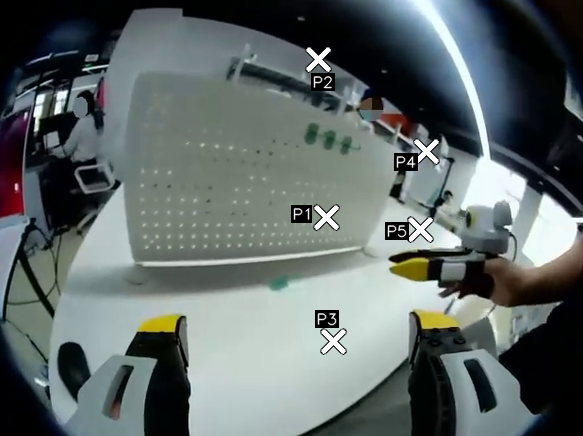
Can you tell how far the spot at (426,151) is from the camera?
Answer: The depth is 4.30m.
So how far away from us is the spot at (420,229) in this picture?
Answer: About 1.22m from the camera.
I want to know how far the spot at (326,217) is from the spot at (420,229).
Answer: roughly 1.08m
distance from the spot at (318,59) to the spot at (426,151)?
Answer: About 3.79m apart.
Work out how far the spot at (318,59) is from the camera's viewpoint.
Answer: It's 2.48m away.
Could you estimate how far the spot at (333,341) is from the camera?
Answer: I'd say 0.31m.
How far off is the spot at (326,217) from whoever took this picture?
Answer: It's about 0.52m away.
